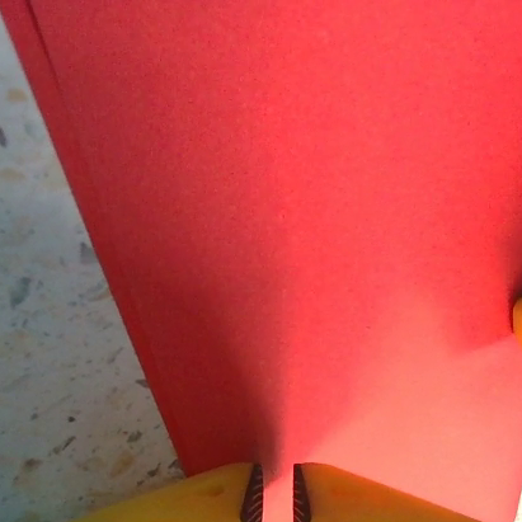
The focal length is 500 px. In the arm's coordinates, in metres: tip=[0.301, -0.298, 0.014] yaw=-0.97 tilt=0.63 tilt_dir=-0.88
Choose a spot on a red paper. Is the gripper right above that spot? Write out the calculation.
Red paper: pixel (333, 254)
Going straight down, the gripper lands at: (270, 480)
Error right in the picture ≈ 0.011 m
Error up in the picture ≈ 0.043 m
Picture right, in the arm's axes = (cos(yaw), sin(yaw)) = (cos(-0.97), sin(-0.97)) = (0.565, -0.825)
Picture up, in the arm's axes = (-sin(yaw), cos(yaw)) = (0.825, 0.565)
Move = error right · picture right + error up · picture up = 0.011 · (0.565, -0.825) + 0.043 · (0.825, 0.565) = (0.042, 0.015) m
Goal = tip + move = (0.301, -0.298) + (0.042, 0.015) = (0.343, -0.283) m
Distance to move = √(0.042² + 0.015²) = 0.045 m
Lined up (within 0.02 m)? 0.045 ≥ 0.02, so no
